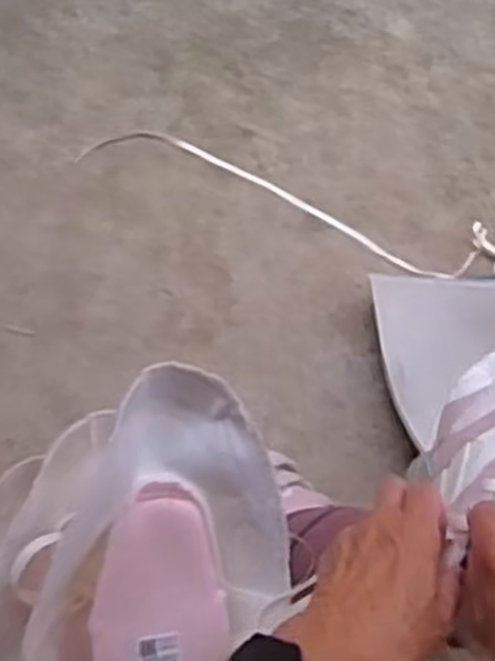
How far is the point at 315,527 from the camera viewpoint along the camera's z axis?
0.631m

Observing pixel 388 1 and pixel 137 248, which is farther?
pixel 388 1

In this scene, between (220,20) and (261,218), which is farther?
(220,20)

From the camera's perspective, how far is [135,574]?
21.88 inches

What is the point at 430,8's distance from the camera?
4.346ft

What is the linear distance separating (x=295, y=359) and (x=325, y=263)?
0.140 m

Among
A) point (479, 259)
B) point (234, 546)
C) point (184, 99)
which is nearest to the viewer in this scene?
point (234, 546)

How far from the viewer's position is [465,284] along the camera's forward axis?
1014 mm

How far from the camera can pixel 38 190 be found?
1.200m

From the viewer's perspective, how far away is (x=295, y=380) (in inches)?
40.40

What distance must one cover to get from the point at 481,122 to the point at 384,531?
33.25 inches

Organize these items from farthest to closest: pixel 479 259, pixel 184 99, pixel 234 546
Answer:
1. pixel 184 99
2. pixel 479 259
3. pixel 234 546

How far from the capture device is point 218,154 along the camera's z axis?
1.199 meters

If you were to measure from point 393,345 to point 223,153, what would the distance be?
0.393 metres

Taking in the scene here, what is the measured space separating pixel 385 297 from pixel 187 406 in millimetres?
503

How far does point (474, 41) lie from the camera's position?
4.218 feet

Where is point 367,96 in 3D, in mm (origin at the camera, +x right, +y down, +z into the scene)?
(177, -345, 1236)

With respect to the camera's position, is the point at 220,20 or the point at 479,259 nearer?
the point at 479,259

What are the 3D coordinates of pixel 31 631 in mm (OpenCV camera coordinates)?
(-115, 159, 505)

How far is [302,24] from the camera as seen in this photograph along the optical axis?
51.66 inches

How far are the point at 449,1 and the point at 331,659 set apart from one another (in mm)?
1155

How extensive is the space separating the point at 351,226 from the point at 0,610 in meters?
0.707

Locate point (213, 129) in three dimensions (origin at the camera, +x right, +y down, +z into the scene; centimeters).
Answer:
(-4.9, -28.6, 121.7)
